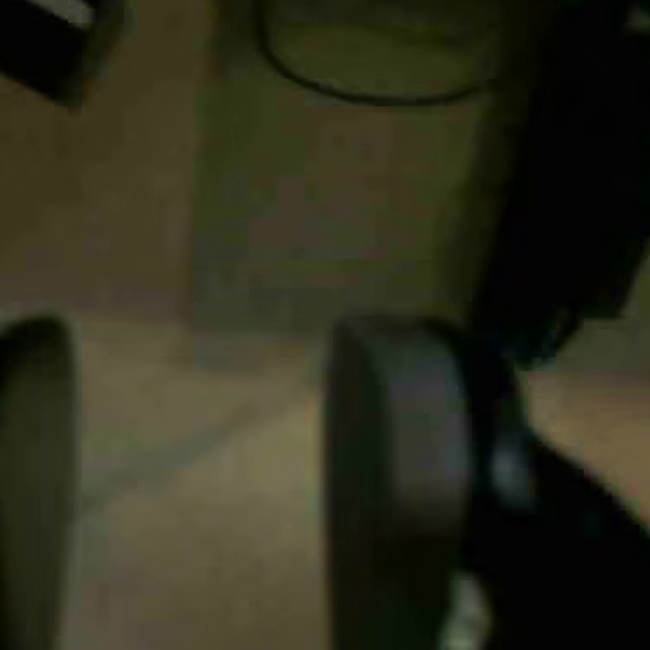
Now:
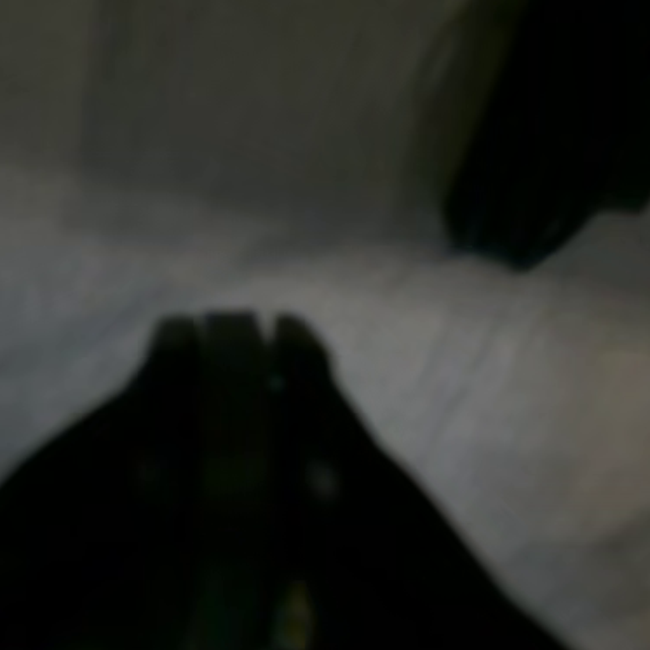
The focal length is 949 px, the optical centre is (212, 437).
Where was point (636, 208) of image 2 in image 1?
[613, 316]
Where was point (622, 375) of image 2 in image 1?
[636, 446]
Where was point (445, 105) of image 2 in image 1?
[459, 251]
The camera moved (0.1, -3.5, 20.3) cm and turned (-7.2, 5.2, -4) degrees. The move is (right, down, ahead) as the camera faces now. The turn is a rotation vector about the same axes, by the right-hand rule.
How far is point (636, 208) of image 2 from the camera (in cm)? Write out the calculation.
Same point in image 1: (613, 316)
Lens distortion: small
Corrected for the turn = (613, 316) rotated by (7.2, -5.2, 4) degrees = (534, 224)
Disparity in x = 534 − 636 = -102 px
Pixels from centre = 534 − 212 = 322 px
Depth = (focal length × move right − pixels from centre × move ahead) / disparity = (949 × 0.1 − 322 × 20.3) / (-102) = (94.9 − 6536.6) / (-102) = -6441.7 / (-102) = 63.2 cm
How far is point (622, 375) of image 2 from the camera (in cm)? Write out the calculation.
Same point in image 1: (636, 446)
Lens distortion: small
Corrected for the turn = (636, 446) rotated by (7.2, -5.2, 4) degrees = (541, 354)
Disparity in x = 541 − 622 = -81 px
Pixels from centre = 541 − 212 = 329 px
Depth = (focal length × move right − pixels from centre × move ahead) / disparity = (949 × 0.1 − 329 × 20.3) / (-81) = (94.9 − 6678.7) / (-81) = -6583.8 / (-81) = 81.3 cm
